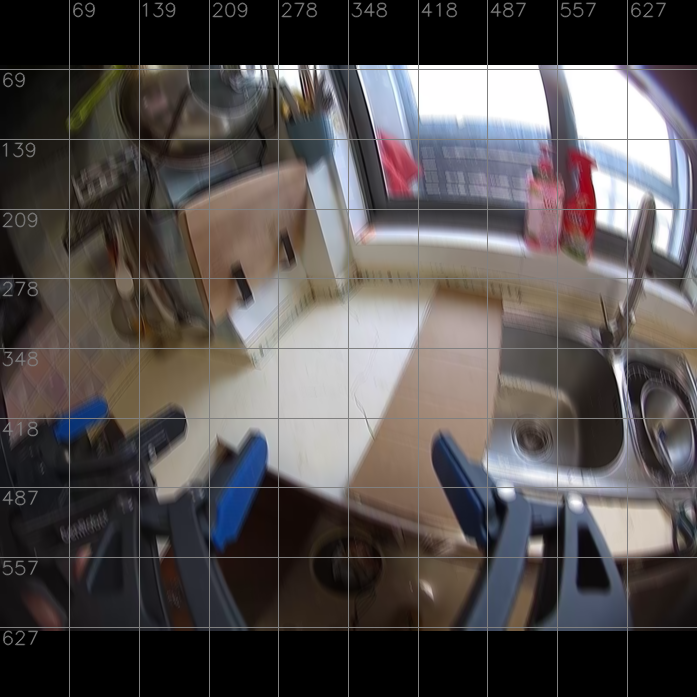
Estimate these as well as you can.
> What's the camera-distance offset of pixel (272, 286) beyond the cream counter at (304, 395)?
Along the optical axis, pixel (272, 286) is offset behind the cream counter at (304, 395) by 4.5 in.
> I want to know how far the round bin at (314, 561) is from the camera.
Along the camera's viewing axis, the round bin at (314, 561) is 26.2 in out.
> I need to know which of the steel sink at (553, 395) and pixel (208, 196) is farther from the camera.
Given the steel sink at (553, 395) and pixel (208, 196), the farther one from the lens is the steel sink at (553, 395).
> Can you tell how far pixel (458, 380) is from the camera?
The camera depth at pixel (458, 380) is 16.1 in.
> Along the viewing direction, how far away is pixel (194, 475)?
In camera coordinates, pixel (194, 475) has a depth of 15.4 in.
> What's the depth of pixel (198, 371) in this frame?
Along the camera's viewing axis, pixel (198, 371) is 23.3 in out.
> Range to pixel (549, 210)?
Measured from the camera, pixel (549, 210) is 15.4 in away.
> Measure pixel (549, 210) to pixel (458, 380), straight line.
Between pixel (549, 210) and pixel (458, 380), the distance is 17.8 in.
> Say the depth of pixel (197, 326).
In this image, the depth of pixel (197, 326) is roughly 21.1 in.
